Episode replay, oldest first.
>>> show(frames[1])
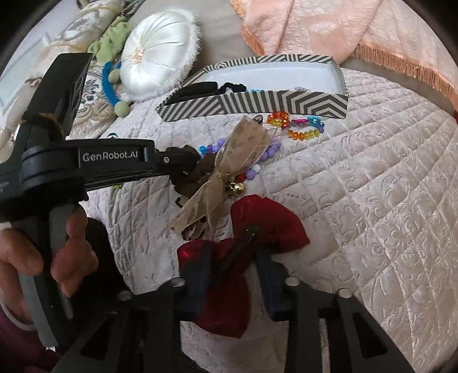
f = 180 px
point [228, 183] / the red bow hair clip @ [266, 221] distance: 4.7 centimeters
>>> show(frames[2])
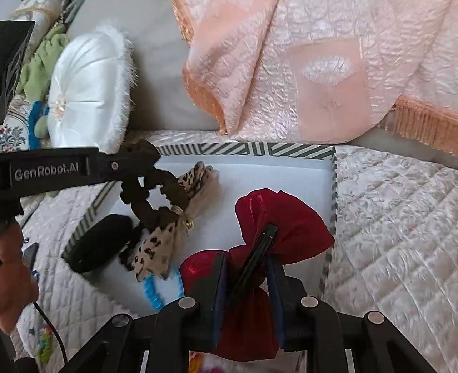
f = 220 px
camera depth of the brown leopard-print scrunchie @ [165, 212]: 18.0 centimeters
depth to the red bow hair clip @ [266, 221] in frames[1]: 12.3 centimeters
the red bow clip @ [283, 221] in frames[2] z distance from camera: 12.4 centimeters
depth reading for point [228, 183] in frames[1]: 14.7 centimeters
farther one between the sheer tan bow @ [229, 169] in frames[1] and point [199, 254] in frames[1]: The sheer tan bow @ [229, 169] in frames[1]
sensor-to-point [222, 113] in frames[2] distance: 36.9 centimeters
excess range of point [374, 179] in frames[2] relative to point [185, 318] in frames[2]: 16.5 centimeters
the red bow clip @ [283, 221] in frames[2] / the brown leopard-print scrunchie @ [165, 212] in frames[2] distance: 10.2 centimeters
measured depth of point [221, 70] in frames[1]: 37.3 centimeters
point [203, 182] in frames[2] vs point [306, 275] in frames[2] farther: Point [203, 182] in frames[2]
